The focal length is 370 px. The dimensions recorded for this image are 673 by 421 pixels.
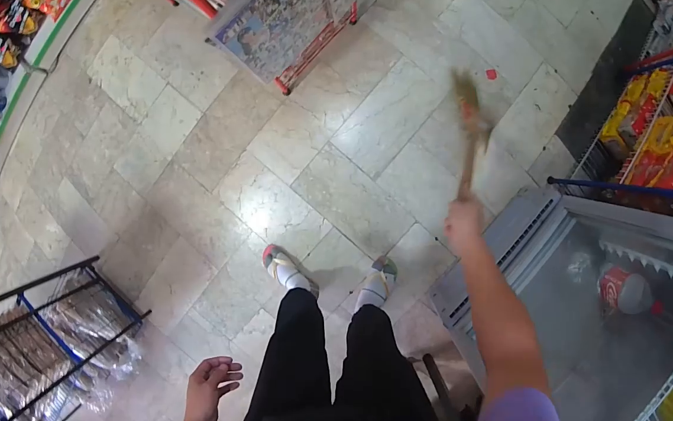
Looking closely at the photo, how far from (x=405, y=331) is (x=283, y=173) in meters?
0.730

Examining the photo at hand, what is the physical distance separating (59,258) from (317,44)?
1432mm

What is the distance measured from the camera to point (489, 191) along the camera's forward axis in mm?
1186

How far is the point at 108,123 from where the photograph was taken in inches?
47.24

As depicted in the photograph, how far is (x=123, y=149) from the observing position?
4.003 ft

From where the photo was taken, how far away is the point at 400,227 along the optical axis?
1.239 m

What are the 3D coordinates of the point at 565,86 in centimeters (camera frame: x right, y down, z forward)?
(88.6, -47.0, 114.1)

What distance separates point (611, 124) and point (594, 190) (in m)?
0.330

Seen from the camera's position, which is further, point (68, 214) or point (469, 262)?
point (68, 214)

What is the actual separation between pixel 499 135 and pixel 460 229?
0.754 meters

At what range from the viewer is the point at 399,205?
48.37 inches

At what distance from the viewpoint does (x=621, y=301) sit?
75.6 cm

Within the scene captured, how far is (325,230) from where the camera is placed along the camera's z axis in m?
1.230

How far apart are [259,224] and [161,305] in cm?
53.1

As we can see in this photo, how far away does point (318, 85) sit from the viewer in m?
1.180

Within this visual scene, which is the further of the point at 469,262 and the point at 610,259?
the point at 610,259

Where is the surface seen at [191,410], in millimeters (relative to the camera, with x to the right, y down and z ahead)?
(-213, 302, 456)

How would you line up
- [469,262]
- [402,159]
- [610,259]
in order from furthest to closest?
1. [402,159]
2. [610,259]
3. [469,262]

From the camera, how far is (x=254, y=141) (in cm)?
121.0

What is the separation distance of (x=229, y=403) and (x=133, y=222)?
2.820ft

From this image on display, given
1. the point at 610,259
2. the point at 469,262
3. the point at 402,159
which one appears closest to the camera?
the point at 469,262

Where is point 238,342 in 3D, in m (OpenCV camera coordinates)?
(-0.373, 0.509, 1.306)
